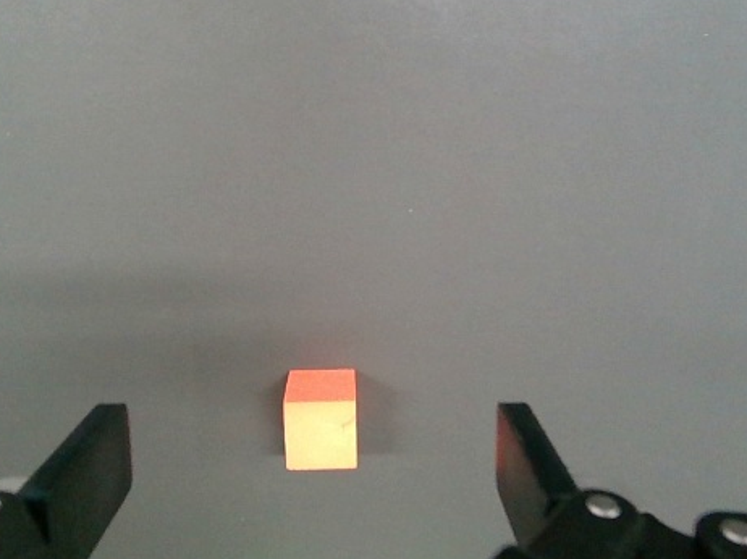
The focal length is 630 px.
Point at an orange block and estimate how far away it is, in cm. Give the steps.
Position in the image: (317, 395)
Endpoints: (318, 371), (321, 470)
Apparent span = √((321 − 318)² + (470 − 371)²) = 99 px
True span ≈ 8.2 cm
Distance from the camera = focal length × true span ÷ apparent span = 630 × 8.2 ÷ 99 = 52.2 cm
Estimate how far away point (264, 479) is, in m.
0.59
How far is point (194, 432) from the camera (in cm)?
58.5
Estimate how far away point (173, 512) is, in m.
0.60
